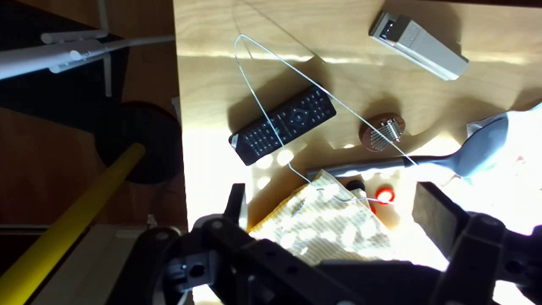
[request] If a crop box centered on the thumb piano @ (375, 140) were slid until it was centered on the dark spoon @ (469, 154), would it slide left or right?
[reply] Right.
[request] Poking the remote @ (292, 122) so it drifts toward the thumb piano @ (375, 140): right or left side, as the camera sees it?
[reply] Left.
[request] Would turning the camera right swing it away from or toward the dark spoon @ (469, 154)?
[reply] Toward.
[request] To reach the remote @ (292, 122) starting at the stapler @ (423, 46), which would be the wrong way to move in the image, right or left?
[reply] Right.
